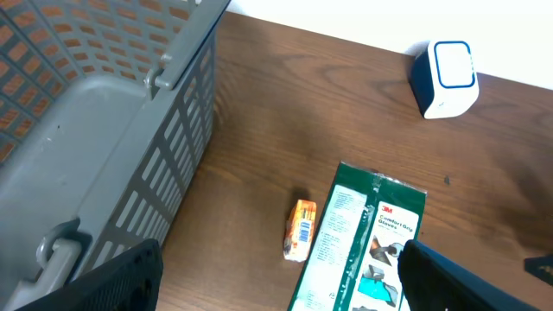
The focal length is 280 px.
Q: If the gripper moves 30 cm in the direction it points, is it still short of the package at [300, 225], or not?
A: Nope
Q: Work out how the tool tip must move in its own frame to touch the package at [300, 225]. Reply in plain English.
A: Move the gripper 3.0 cm to the right, 17.0 cm down and 21.6 cm forward.
